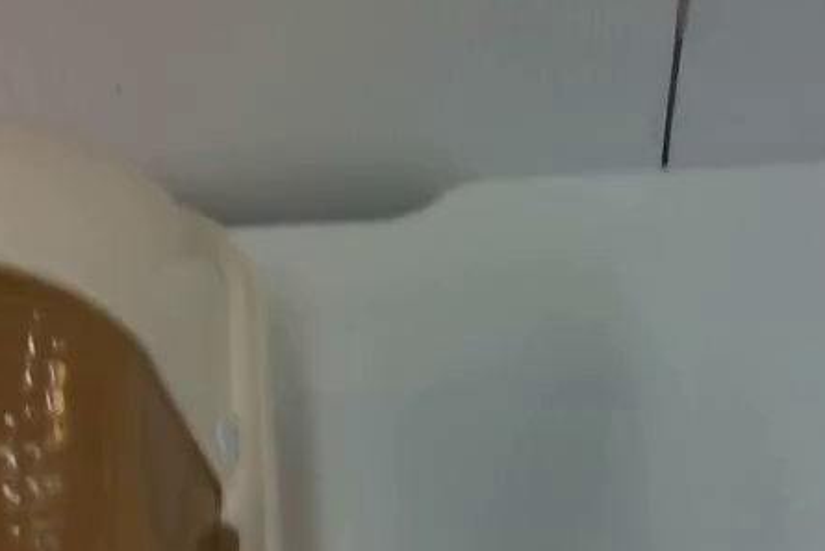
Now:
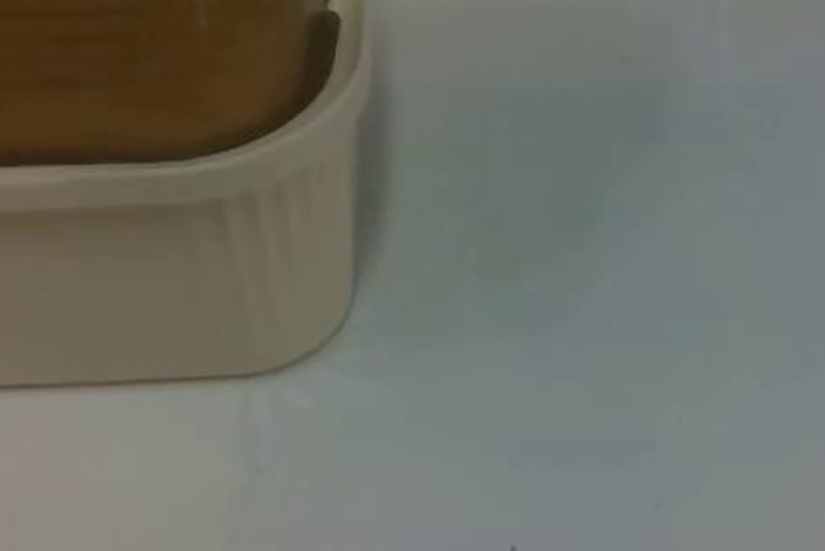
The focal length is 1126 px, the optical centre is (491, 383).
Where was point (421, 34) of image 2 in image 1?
[338, 314]
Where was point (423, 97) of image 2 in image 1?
[348, 410]
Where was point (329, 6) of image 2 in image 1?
[222, 515]
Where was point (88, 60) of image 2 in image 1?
out of view
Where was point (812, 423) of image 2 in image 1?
out of view
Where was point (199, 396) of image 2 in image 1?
out of view
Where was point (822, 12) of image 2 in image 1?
[777, 235]
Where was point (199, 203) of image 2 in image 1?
out of view
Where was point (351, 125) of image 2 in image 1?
out of view
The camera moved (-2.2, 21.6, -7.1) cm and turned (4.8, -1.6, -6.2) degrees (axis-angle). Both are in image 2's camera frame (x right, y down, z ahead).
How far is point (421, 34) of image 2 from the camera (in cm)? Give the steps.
In image 1: (338, 314)
Lens distortion: small
Corrected for the turn = (338, 314) rotated by (-4.8, 1.6, 6.2) degrees = (373, 394)
Parallax in y = 394 - 34 = 360 px
Pixels from centre = 394 - 383 = 11 px
Depth = (focal length * move down - pixels from centre * move ahead) / parallax = (1126 * 21.6 - 11 * (-7.1)) / 360 = (24321.6 - (-78.1)) / 360 = 24399.7 / 360 = 67.8 cm
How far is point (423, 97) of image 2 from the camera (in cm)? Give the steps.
In image 1: (348, 410)
Lens distortion: small
Corrected for the turn = (348, 410) rotated by (-4.8, 1.6, 6.2) degrees = (372, 490)
Parallax in y = 490 - 97 = 393 px
Pixels from centre = 490 - 383 = 107 px
Depth = (focal length * move down - pixels from centre * move ahead) / parallax = (1126 * 21.6 - 107 * (-7.1)) / 393 = (24321.6 - (-759.7)) / 393 = 25081.3 / 393 = 63.8 cm
